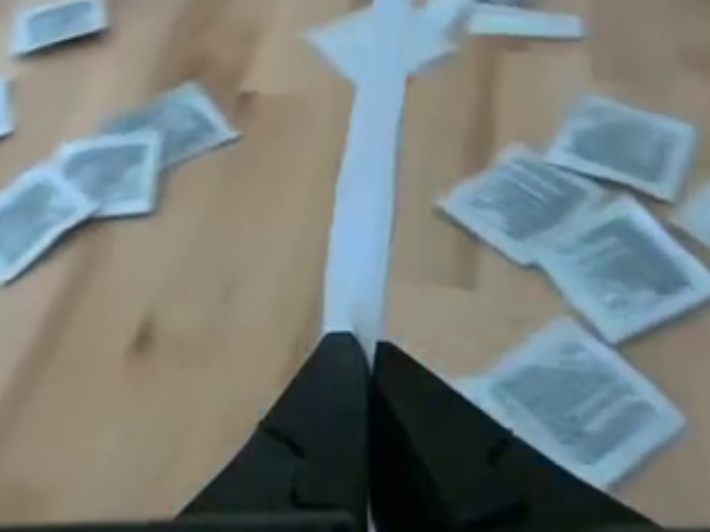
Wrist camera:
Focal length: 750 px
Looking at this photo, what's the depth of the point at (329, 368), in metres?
0.094 metres.

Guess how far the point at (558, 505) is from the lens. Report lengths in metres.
0.064 metres.

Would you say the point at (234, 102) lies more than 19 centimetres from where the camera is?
Yes.

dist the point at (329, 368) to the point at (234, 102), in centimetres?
30.8 centimetres.

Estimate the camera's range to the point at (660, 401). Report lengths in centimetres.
26.5 centimetres.

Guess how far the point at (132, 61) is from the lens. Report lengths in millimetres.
410 millimetres.

